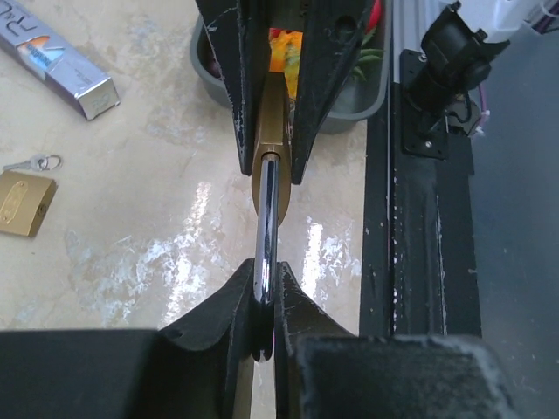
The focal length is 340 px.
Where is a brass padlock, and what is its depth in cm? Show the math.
Pixel: (26, 194)
Endpoints: (19, 234), (29, 174)
Apparent size = √((29 − 19)² + (234 − 174)²) = 61 px
True size ≈ 6.6 cm
Distance = focal length × true size / apparent size = 340 × 6.6 / 61 = 36.8 cm
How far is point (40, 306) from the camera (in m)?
0.335
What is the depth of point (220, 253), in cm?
38.8
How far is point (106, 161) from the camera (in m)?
0.404
